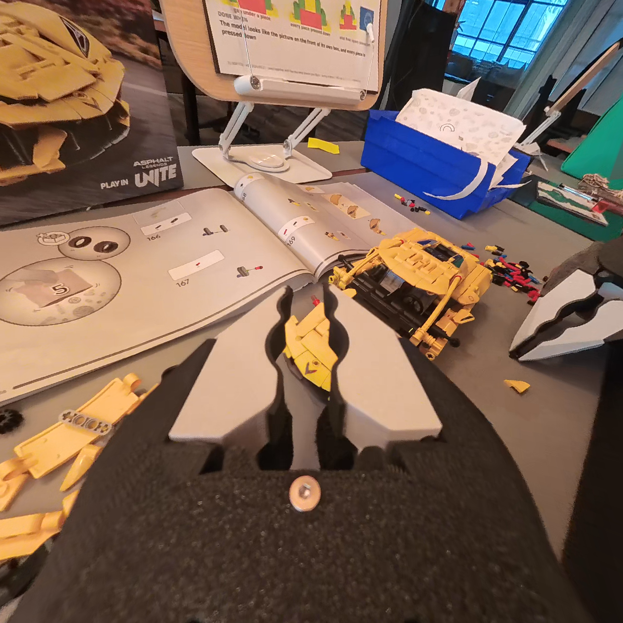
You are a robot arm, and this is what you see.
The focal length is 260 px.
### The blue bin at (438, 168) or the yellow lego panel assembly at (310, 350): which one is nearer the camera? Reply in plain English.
Comparing the blue bin at (438, 168) with the yellow lego panel assembly at (310, 350), the nearer to the camera is the yellow lego panel assembly.

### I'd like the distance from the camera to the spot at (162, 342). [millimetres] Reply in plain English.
The estimated depth of the spot at (162, 342) from the camera is 206 mm.

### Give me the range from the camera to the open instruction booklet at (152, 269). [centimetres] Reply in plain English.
Along the camera's viewing axis, the open instruction booklet at (152, 269) is 25 cm out.

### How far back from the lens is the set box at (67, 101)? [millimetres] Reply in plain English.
Measured from the camera, the set box at (67, 101) is 242 mm away.

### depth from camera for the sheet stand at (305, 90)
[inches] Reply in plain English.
Measured from the camera, the sheet stand at (305, 90) is 13 in away.

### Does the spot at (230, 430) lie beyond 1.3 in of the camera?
yep

